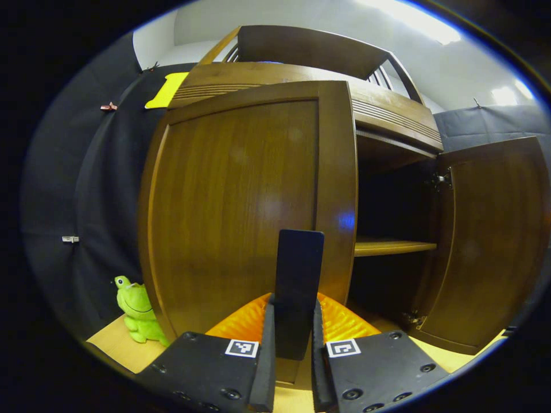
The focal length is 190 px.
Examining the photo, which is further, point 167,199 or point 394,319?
point 394,319

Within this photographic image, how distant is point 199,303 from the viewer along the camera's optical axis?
18.2 cm

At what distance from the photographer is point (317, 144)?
0.509 feet

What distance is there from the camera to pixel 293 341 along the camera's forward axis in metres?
0.102

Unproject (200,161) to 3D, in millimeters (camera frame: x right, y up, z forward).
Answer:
(-86, 58, 192)

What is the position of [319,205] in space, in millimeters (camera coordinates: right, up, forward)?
(37, 1, 148)

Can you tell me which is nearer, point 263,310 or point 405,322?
point 263,310

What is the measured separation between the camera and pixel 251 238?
0.166 m

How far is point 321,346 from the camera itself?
6.4cm

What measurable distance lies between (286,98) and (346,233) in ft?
0.545

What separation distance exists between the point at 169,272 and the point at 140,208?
0.108 m

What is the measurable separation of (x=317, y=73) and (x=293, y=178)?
306 mm

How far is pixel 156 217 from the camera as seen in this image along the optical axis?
209 mm

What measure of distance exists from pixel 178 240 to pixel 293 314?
160 mm

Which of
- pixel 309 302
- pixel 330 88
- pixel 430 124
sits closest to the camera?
pixel 309 302

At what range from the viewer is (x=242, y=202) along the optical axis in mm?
172

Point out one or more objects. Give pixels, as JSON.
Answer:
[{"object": "green frog toy", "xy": [138, 310]}]

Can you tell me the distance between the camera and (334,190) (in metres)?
0.145
